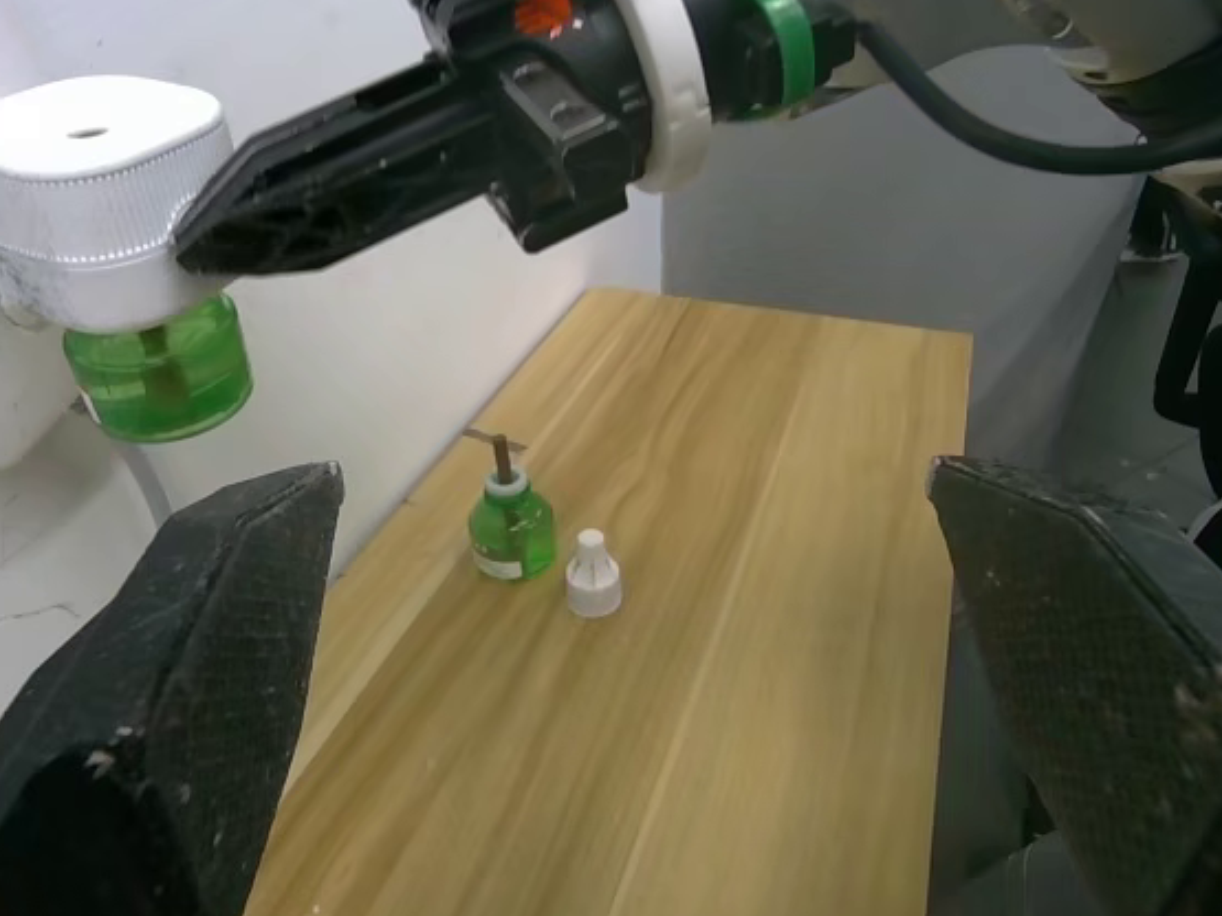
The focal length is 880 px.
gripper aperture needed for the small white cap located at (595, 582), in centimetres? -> 2.6 cm wide.
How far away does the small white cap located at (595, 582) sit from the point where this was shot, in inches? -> 16.0 in or so.
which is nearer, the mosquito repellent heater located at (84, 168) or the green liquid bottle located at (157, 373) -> The mosquito repellent heater sits closer.
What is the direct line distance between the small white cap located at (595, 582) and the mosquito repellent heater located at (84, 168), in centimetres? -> Roughly 28.9 cm.
